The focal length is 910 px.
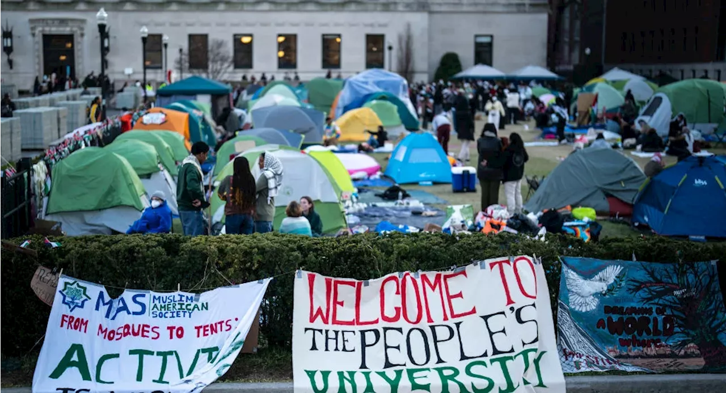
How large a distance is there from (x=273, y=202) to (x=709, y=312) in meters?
6.27

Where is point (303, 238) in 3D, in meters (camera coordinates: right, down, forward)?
(-0.54, 0.38, 8.23)

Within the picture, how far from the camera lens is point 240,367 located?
25.3 ft

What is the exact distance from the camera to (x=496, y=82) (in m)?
58.3

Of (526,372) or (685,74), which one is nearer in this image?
(526,372)

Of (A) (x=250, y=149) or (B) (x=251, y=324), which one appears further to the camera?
(A) (x=250, y=149)

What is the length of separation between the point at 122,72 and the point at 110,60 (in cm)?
109

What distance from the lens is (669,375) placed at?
770cm

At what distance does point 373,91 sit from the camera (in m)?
36.6

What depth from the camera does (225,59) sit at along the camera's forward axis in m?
59.8

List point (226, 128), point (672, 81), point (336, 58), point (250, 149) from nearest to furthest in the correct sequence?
point (250, 149) < point (226, 128) < point (672, 81) < point (336, 58)

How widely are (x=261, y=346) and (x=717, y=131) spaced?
2577cm

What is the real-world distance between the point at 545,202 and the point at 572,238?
845 centimetres

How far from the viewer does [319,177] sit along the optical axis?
49.5 ft

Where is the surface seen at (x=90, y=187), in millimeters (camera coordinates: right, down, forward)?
(-4310, -144, 14391)

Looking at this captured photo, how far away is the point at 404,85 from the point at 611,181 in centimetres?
2261

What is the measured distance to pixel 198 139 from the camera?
25.3m

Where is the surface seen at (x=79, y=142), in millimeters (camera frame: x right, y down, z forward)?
(-5419, -1031, 17406)

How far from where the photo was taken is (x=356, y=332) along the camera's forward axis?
7645 mm

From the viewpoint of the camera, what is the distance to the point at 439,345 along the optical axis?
7.64m

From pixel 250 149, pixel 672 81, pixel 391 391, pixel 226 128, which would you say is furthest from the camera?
pixel 672 81

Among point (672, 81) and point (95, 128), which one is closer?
point (95, 128)

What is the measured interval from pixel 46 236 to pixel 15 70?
188ft
